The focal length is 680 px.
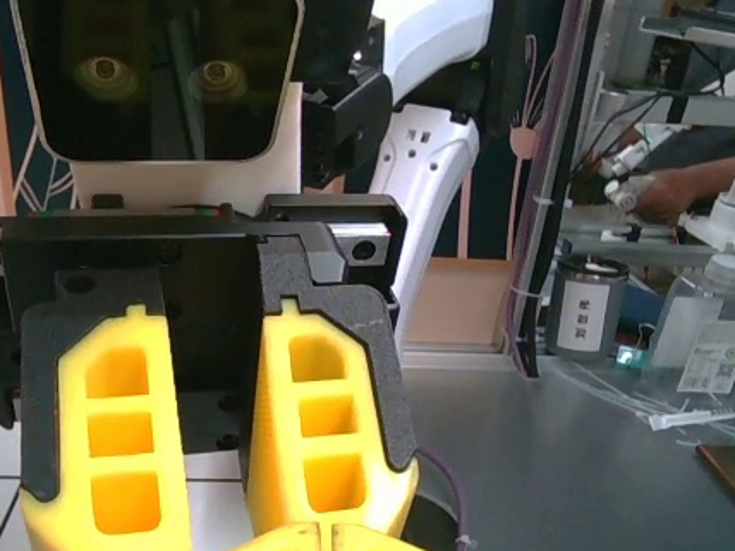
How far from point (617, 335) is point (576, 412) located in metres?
0.15

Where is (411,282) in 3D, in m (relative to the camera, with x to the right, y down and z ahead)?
(0.029, 0.005, 0.462)

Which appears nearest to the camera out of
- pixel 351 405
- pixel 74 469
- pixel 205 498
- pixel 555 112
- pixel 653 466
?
pixel 74 469

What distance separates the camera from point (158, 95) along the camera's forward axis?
0.12m

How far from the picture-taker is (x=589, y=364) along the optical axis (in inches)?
31.46

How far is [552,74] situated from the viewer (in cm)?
71.9

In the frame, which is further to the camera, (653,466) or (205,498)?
(653,466)

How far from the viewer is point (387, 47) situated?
13.17 inches

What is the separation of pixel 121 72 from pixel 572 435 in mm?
644

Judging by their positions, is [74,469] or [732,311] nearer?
[74,469]

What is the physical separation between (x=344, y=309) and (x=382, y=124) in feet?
0.57

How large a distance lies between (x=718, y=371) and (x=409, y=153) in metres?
0.47

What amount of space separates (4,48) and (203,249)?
2.051 feet

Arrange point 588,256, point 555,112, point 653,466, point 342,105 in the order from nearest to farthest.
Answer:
1. point 342,105
2. point 653,466
3. point 555,112
4. point 588,256

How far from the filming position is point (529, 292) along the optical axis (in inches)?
30.69

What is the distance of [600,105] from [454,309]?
270 millimetres

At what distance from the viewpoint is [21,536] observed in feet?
1.53

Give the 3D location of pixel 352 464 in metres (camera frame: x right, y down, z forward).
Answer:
(-0.003, 0.034, 0.121)

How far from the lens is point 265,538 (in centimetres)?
8.2

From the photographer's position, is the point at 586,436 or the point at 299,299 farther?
the point at 586,436

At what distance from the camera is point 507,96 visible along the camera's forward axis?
1.583 ft

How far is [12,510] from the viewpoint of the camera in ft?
1.61

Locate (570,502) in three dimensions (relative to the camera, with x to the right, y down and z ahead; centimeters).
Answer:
(17.3, 19.4, 58.4)
